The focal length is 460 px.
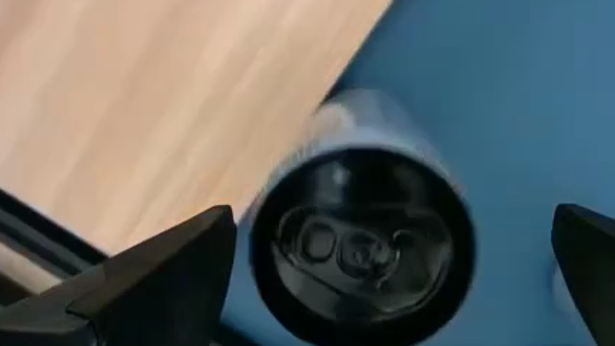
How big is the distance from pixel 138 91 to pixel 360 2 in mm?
105

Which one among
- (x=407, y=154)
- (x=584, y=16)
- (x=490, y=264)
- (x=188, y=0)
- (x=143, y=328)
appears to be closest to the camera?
(x=143, y=328)

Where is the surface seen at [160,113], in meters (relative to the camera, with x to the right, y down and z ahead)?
(-0.065, -0.027, 0.210)

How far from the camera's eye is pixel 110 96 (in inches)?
8.28

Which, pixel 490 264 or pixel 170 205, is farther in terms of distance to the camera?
pixel 490 264

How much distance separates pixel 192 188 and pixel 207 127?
29mm

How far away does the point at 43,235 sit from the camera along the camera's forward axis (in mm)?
265

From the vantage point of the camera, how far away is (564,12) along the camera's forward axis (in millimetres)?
228

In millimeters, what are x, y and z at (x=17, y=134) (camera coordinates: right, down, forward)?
(-129, -18, 217)

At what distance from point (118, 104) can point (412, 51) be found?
0.146 metres

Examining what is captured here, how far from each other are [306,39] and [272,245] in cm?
11.5

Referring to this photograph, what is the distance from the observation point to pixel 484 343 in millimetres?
270

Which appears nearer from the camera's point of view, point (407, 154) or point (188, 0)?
point (407, 154)

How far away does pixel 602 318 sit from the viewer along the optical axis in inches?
3.34

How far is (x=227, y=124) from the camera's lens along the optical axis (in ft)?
0.688

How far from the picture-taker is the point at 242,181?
0.215 m

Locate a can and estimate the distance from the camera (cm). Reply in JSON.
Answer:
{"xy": [362, 237], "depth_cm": 10.7}

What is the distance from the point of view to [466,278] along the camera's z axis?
109 millimetres
